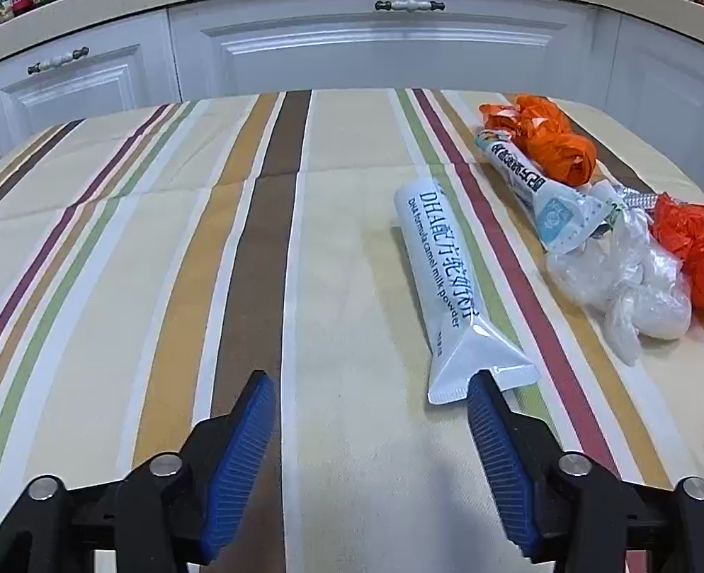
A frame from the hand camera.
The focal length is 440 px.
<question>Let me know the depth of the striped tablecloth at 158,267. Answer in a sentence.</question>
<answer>From the viewpoint of this photo, the striped tablecloth at 158,267 is 23.7 cm away.</answer>
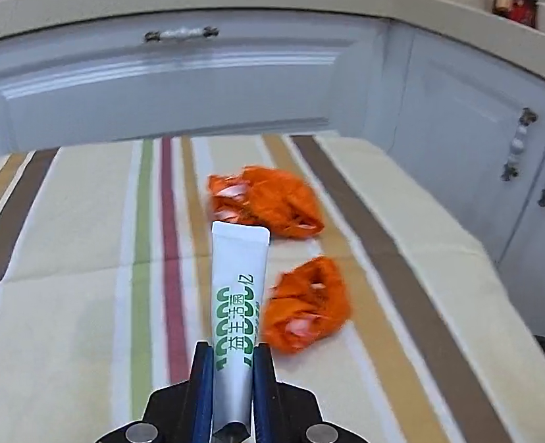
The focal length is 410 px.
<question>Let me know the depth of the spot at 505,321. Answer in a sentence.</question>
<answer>From the viewpoint of this photo, the spot at 505,321 is 24.0 cm away.</answer>
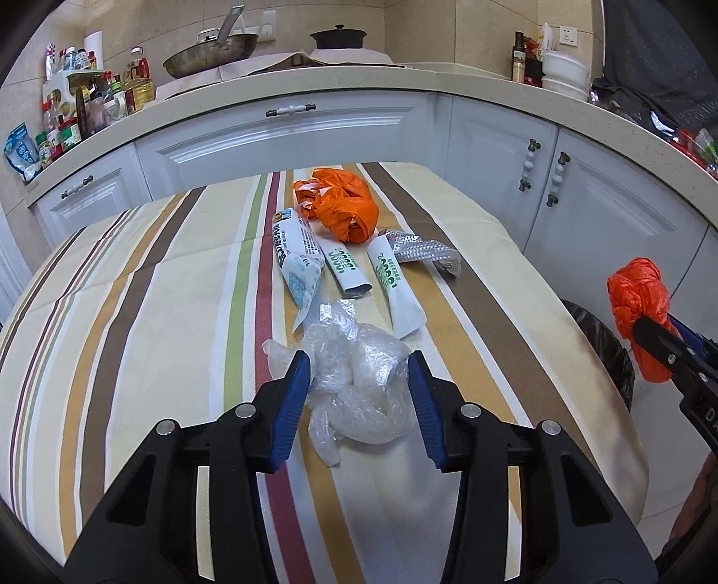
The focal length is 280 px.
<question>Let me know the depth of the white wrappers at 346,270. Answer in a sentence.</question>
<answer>From the viewpoint of this photo, the white wrappers at 346,270 is 19.6 cm away.</answer>
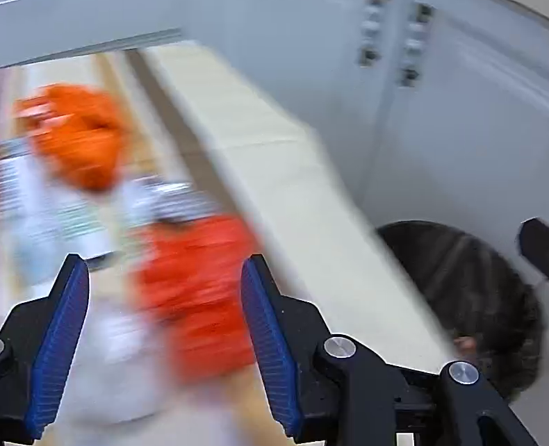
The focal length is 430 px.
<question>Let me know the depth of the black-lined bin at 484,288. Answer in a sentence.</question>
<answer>From the viewpoint of this photo, the black-lined bin at 484,288 is 52.5 cm away.</answer>
